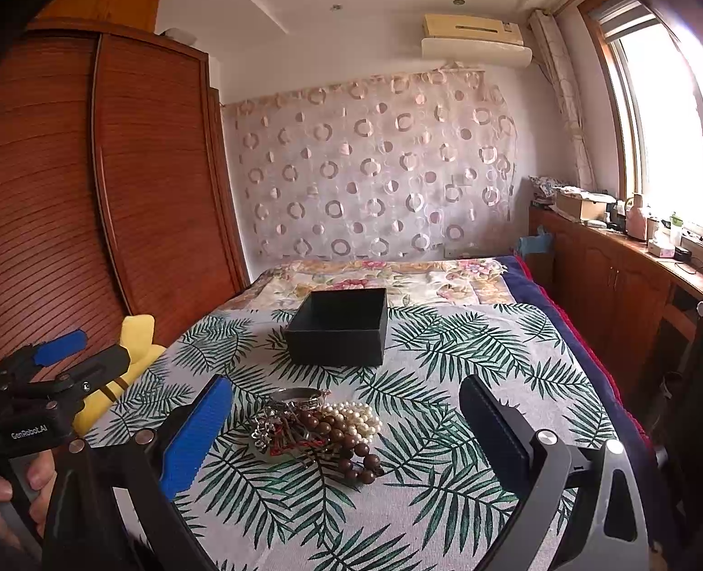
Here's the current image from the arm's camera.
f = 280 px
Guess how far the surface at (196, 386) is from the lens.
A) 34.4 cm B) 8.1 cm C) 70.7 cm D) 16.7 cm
A)
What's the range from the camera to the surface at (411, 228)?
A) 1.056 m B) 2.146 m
B)
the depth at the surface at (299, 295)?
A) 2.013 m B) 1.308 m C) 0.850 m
B)
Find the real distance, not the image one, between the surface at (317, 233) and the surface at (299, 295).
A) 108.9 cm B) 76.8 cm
A)
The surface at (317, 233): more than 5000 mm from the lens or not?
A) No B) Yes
A)
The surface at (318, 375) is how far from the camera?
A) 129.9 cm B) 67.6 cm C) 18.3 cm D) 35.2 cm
D)
